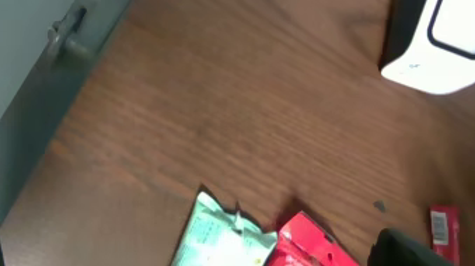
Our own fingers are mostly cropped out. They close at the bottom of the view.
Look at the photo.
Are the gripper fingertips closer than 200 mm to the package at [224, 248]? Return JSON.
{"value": false}

